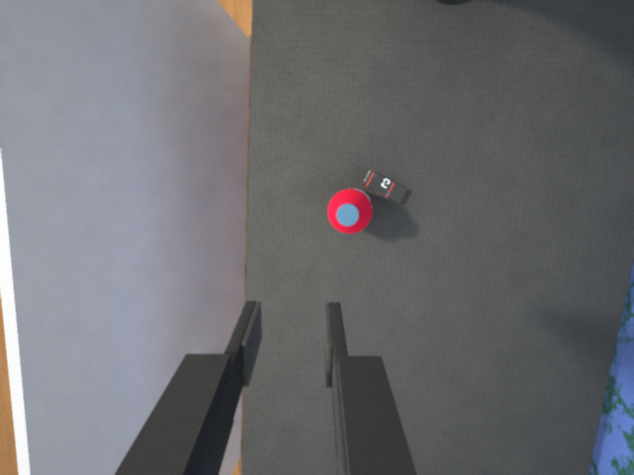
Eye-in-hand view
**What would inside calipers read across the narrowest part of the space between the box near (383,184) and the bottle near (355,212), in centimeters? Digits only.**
0.9

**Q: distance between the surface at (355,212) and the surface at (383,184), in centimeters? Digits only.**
16.4

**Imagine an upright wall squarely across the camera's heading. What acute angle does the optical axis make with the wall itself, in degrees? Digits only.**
12

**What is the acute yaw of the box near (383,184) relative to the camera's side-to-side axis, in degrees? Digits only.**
27

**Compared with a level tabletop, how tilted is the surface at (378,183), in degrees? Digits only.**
0

